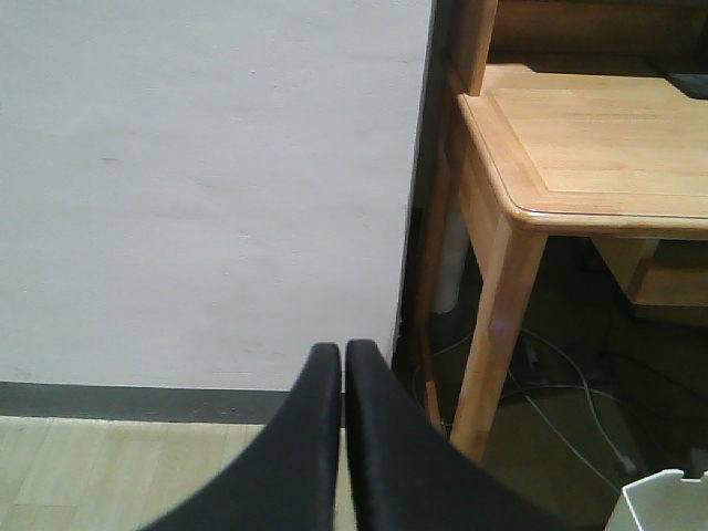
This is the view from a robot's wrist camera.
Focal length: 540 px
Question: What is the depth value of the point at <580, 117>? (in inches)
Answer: 27.6

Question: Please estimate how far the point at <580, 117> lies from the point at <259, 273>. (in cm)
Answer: 55.1

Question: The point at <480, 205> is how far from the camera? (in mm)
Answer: 660

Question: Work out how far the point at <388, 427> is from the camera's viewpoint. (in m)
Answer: 0.082

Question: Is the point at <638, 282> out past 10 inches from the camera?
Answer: yes

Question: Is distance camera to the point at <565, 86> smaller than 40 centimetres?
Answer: no

